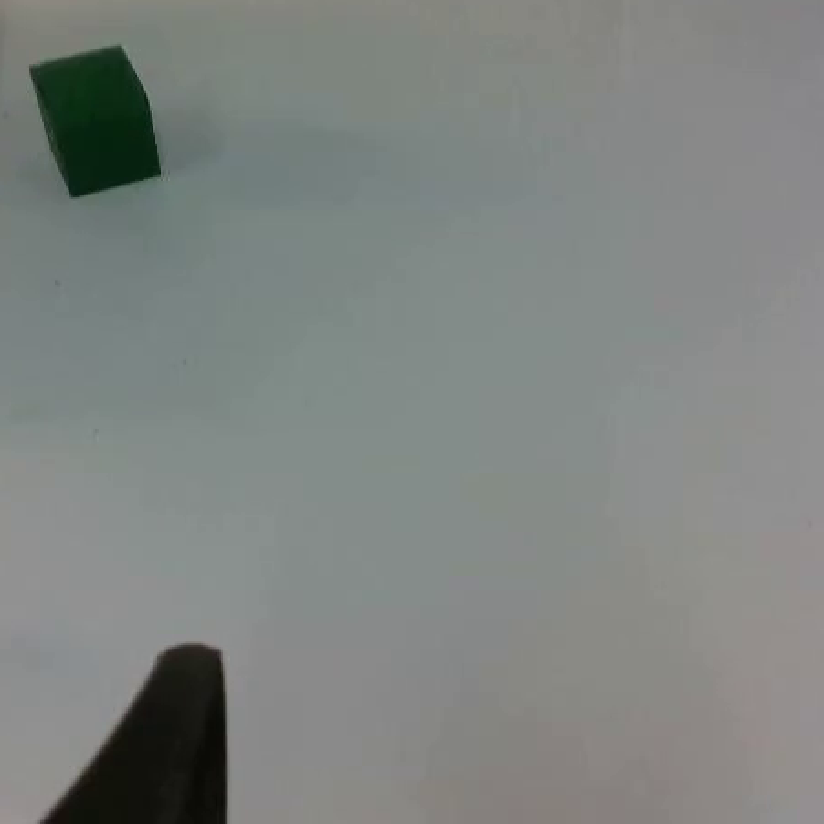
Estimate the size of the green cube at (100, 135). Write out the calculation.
Real size ≈ 6.7 cm
Edge pixels: (80, 53), (114, 186)
Size in the image = √((114 - 80)² + (186 - 53)²) = 137 px
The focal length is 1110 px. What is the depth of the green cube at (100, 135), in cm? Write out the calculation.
Depth = focal length × real size / size in the image = 1110 × 6.7 / 137 = 54.3 cm
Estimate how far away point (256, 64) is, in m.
0.641
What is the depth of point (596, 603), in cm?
42.5
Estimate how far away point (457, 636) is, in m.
0.419
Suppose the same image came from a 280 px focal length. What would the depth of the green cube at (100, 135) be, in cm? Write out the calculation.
Depth = focal length × real size / size in the image = 280 × 6.7 / 137 = 13.7 cm
